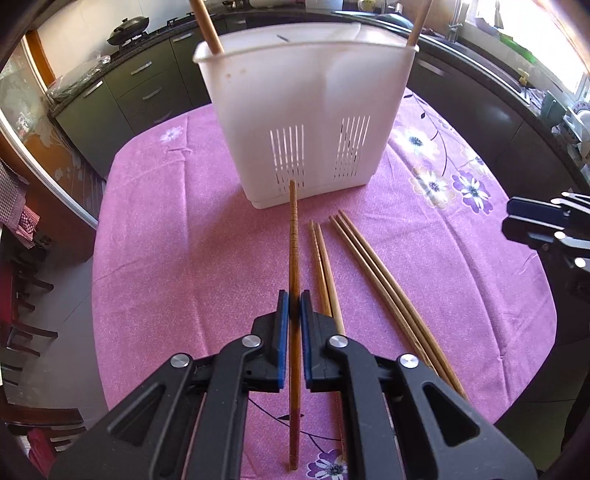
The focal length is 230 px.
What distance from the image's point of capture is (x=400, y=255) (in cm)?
19.9

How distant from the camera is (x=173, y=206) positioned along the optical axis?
23.7 centimetres

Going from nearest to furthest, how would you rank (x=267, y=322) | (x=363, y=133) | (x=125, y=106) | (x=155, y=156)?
(x=267, y=322) < (x=363, y=133) < (x=155, y=156) < (x=125, y=106)

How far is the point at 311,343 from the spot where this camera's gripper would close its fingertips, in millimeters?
50

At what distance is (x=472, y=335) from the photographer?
0.158 metres

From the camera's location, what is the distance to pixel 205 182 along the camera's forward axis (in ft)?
0.814

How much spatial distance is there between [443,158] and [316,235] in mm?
226

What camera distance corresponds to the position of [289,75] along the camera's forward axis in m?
0.104

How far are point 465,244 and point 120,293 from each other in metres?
0.385

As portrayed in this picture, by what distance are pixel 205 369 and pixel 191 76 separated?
5.720 ft

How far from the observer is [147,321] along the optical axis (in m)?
0.180

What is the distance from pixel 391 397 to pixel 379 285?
131 millimetres

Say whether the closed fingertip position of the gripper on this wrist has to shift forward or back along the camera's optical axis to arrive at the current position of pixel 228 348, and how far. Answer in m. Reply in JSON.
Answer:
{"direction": "back", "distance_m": 0.055}

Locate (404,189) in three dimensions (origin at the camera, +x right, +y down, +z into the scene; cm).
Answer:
(12.6, -5.9, 23.1)

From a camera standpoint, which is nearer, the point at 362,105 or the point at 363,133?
the point at 362,105

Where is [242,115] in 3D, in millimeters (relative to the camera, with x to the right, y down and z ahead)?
(-31, -78, 122)

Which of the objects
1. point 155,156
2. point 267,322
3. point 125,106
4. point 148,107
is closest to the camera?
point 267,322

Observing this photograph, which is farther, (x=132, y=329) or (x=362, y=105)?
(x=132, y=329)

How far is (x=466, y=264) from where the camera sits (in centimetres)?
18.9

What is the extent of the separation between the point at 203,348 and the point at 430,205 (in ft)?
0.895

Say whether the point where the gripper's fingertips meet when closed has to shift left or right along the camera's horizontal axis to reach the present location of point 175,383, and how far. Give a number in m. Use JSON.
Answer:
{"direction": "left", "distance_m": 0.037}

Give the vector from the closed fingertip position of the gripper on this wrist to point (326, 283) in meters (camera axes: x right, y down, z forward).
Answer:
(0.029, 0.001, 0.061)

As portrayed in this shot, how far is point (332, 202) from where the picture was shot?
0.227 m

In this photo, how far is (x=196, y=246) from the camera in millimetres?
213

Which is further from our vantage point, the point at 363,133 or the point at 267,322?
the point at 363,133

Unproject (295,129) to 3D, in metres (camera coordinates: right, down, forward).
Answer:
(0.002, -0.078, 0.143)

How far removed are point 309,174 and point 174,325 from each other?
18.4 centimetres
